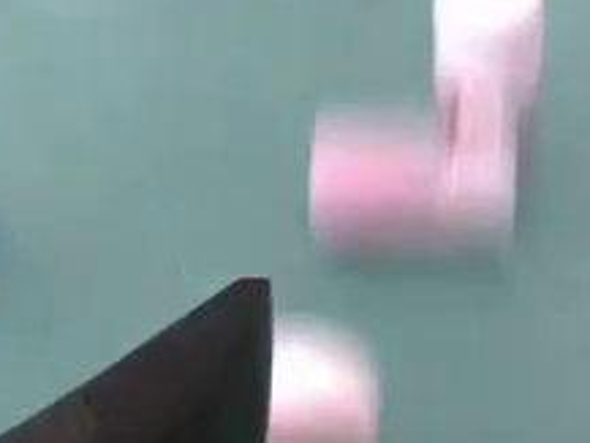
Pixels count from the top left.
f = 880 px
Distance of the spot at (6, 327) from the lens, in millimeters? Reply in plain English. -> The distance between the lens and the spot at (6, 327) is 290 mm.
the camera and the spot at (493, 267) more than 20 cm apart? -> yep
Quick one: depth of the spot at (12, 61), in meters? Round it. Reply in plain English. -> The range from the camera to the spot at (12, 61) is 0.38 m.
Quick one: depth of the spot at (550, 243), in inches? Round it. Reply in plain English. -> The range from the camera to the spot at (550, 243) is 11 in.
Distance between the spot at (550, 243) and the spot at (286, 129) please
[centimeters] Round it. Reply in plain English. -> The Euclidean distance from the spot at (550, 243) to the spot at (286, 129) measures 11 cm.
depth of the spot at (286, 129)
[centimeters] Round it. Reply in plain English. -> The distance from the camera to the spot at (286, 129) is 33 cm.
